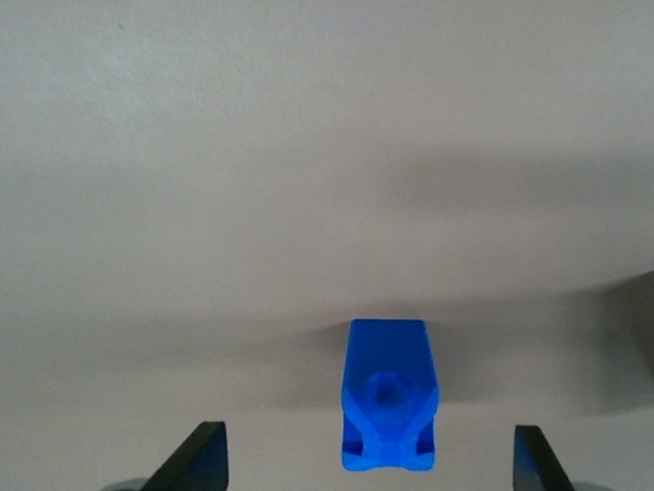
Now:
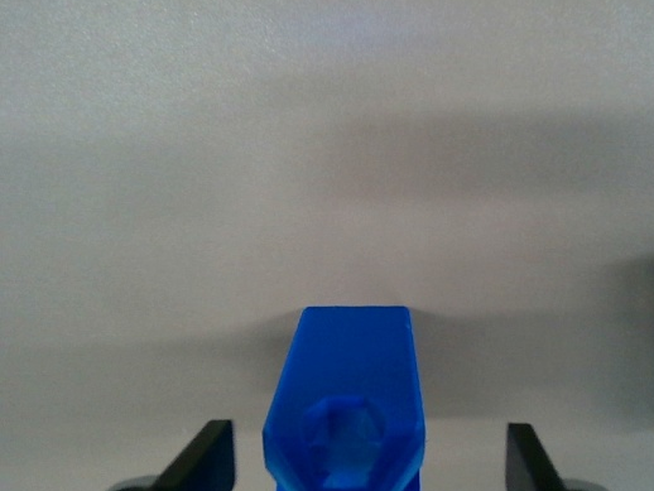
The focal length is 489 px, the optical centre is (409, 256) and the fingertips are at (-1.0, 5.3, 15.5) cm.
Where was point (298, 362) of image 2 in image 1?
[357, 353]
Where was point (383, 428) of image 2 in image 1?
[413, 391]
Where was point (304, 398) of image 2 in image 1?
[365, 373]
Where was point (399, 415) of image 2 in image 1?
[423, 384]
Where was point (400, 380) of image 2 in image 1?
[422, 364]
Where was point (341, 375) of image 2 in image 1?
[385, 361]
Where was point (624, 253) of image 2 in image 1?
[573, 284]
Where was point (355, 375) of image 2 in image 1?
[394, 361]
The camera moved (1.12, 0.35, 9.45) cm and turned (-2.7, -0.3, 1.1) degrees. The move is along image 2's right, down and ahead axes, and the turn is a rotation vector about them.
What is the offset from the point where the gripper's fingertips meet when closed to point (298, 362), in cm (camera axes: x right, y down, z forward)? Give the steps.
Match in image 1: (357, 353)
Lens distortion: small
Corrected for the turn = (357, 353) rotated by (2.7, 0.3, -1.1) degrees = (362, 330)
Parallax in x = 362 − 298 = 64 px
Pixels from centre = 362 − 409 = -47 px
Depth = (focal length × move right − pixels from centre × move ahead) / parallax = (489 × 1.12 − (-47) × 9.45) / 64 = (547.68 − (-444.15)) / 64 = 991.83 / 64 = 15.5 cm
Right of the camera = (x − centre x) × depth / focal length = (298 − 409) × 15.5 / 489 = -3.5 cm
Down from the camera = (y − centre y) × depth / focal length = (362 − 256) × 15.5 / 489 = 3.4 cm
From the fingertips = (right, down, depth) − fingertips = (-3.5, 3.4, 15.5) − (-1.0, 5.3, 15.5) = (-2.5, -1.9, 0.0) cm
Would the fingertips close on that exact spot? no
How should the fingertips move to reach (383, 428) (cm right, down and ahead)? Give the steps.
Match in image 1: (413, 391)
Lens distortion: small
Corrected for the turn = (413, 391) rotated by (2.7, 0.3, -1.1) degrees = (418, 366)
Parallax in y = 366 − 428 = -62 px
Pixels from centre = 366 − 256 = 110 px
Depth = (focal length × move down − pixels from centre × move ahead) / parallax = (489 × 0.35 − 110 × 9.45) / (-62) = (171.15 − 1039.5) / (-62) = -868.35 / (-62) = 14.0 cm
Right of the camera = (x − centre x) × depth / focal length = (383 − 409) × 14.0 / 489 = -0.7 cm
Down from the camera = (y − centre y) × depth / focal length = (428 − 256) × 14.0 / 489 = 4.9 cm
From the fingertips = (right, down, depth) − fingertips = (-0.7, 4.9, 14.0) − (-1.0, 5.3, 15.5) = (0.3, -0.4, -1.5) cm
Would the fingertips close on that exact spot? yes
